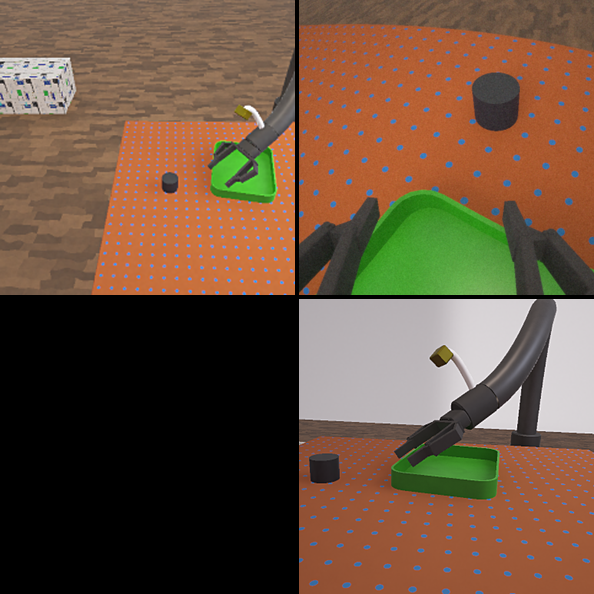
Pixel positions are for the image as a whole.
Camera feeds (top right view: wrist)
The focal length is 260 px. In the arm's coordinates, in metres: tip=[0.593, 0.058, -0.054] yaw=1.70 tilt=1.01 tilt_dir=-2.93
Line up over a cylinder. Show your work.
Cylinder: pixel (495, 101)
Going straight down, the gripper lands at: (448, 228)
Gap right in the picture ≈ 0.045 m
Gap up in the picture ≈ 0.101 m
Picture right, in the arm's axes = (cos(yaw), sin(yaw)) = (cos(1.70), sin(1.70)) = (-0.129, 0.992)
Picture up, in the arm's axes = (-sin(yaw), cos(yaw)) = (-0.992, -0.129)
Move = gap right × picture right + gap up × picture up = 0.045 × (-0.129, 0.992) + 0.101 × (-0.992, -0.129) = (-0.106, 0.032) m
Target = tip + move = (0.593, 0.058) + (-0.106, 0.032) = (0.487, 0.090) m
Length of the move = √((-0.106)² + 0.032²) = 0.111 m
Already lined up (within 0.02 m)? 0.111 ≥ 0.02, so no
